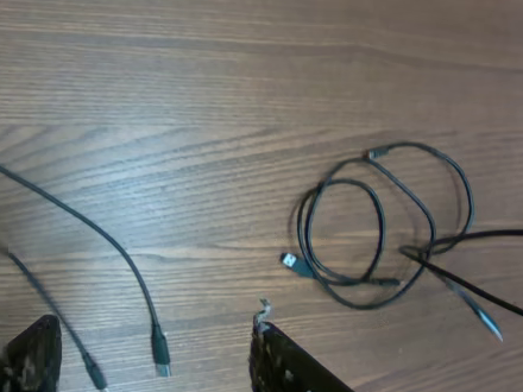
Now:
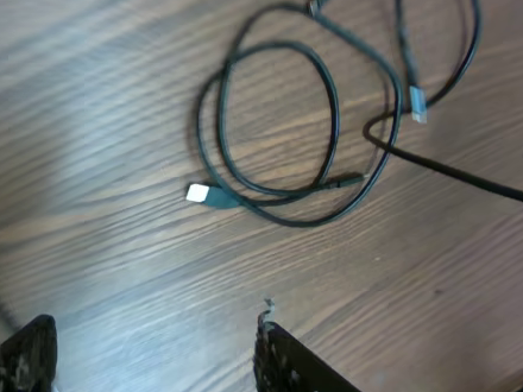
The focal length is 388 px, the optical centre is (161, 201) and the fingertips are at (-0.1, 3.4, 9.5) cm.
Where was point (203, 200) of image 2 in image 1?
[292, 266]
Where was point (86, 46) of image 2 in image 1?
[244, 154]
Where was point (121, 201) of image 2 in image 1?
[241, 252]
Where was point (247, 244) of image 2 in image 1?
[312, 307]
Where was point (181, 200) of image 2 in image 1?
[277, 262]
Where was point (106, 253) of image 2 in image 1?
[223, 284]
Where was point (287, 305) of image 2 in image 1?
[331, 365]
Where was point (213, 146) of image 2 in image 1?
[304, 233]
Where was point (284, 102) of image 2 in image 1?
[350, 218]
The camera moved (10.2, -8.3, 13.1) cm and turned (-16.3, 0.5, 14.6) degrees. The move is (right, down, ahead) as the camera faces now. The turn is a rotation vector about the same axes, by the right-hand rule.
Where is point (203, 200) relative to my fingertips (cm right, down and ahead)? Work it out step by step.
Match in image 1: (292, 266)
Lens distortion: small
With the camera's turn undone = (292, 266) rotated by (16.3, -0.5, -14.6) degrees = (287, 121)
Parallax in x = 287 - 203 = 84 px
Pixels from centre = 287 - 161 = 126 px
Depth = (focal length * move right - pixels from centre * move ahead) / parallax = (388 * 10.2 - 126 * 13.1) / 84 = (3957.6 - 1650.6) / 84 = 2307 / 84 = 27.5 cm
Right of the camera = (x - centre x) * depth / focal length = (203 - 161) * 27.5 / 388 = 3.0 cm
Down from the camera = (y - centre y) * depth / focal length = (200 - 201) * 27.5 / 388 = -0.1 cm
From the fingertips = (right, down, depth) - fingertips = (3.0, -0.1, 27.5) - (-0.1, 3.4, 9.5) = (3.1, -3.5, 18.0) cm
Between the fingers? no
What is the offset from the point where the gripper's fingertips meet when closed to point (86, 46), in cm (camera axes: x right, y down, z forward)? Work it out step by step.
Match in image 1: (244, 154)
Lens distortion: small
With the camera's turn undone = (244, 154) rotated by (16.3, -0.5, -14.6) degrees = (217, 15)
Parallax in x = 217 - 86 = 131 px
Pixels from centre = 217 - 161 = 56 px
Depth = (focal length * move right - pixels from centre * move ahead) / parallax = (388 * 10.2 - 56 * 13.1) / 131 = (3957.6 - 733.6) / 131 = 3224 / 131 = 24.6 cm
Right of the camera = (x - centre x) * depth / focal length = (86 - 161) * 24.6 / 388 = -4.8 cm
Down from the camera = (y - centre y) * depth / focal length = (46 - 201) * 24.6 / 388 = -9.8 cm
From the fingertips = (right, down, depth) - fingertips = (-4.8, -9.8, 24.6) - (-0.1, 3.4, 9.5) = (-4.7, -13.2, 15.1) cm
Between the fingers? no
